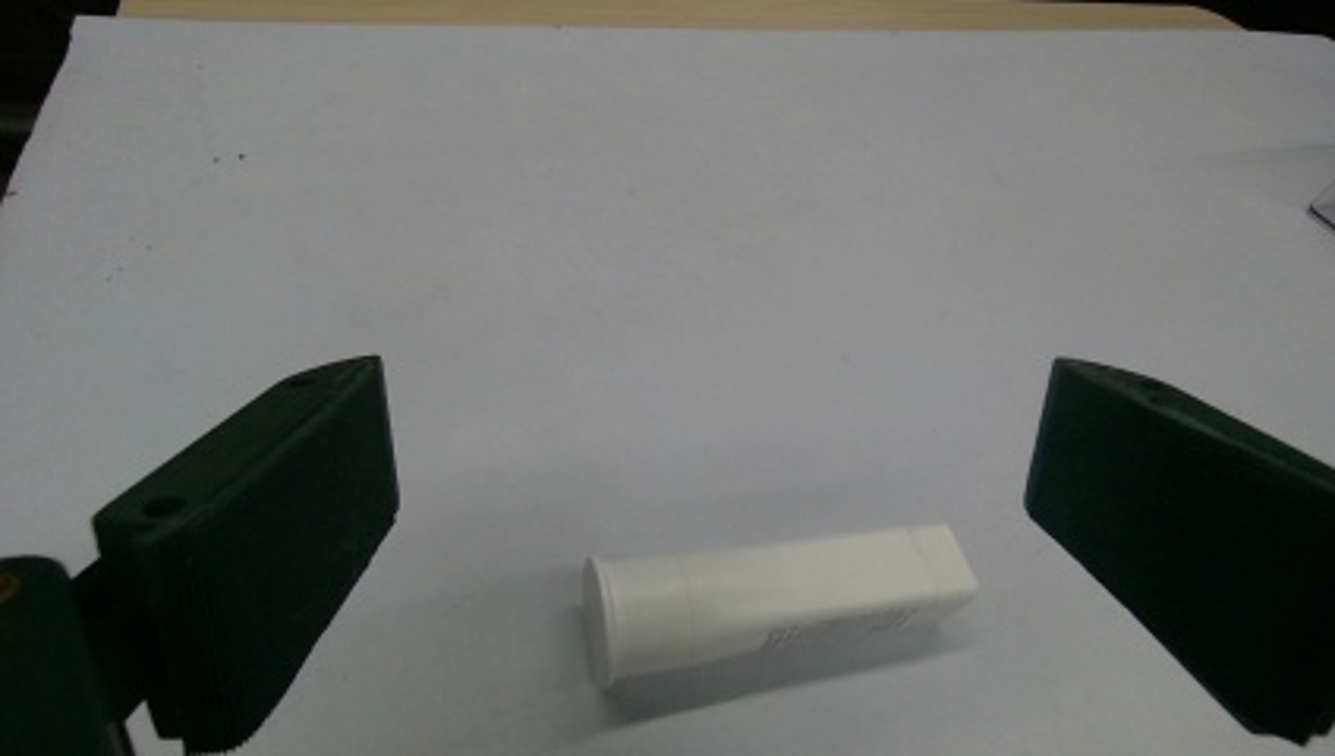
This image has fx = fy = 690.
Input: What's the physical length of the white tube? Give it in centimetres. Round it. Reply in plain English.
Output: Roughly 9 centimeters at its longest.
Input: What's the camera's distance to the white tube? Give it in centimetres. Round it. Reply in plain English.
Output: Depth: 14 centimeters.
Input: Width across the white tube, please. Give it in centimetres. Round it. Reply in plain English.
Output: 2 centimeters or so.
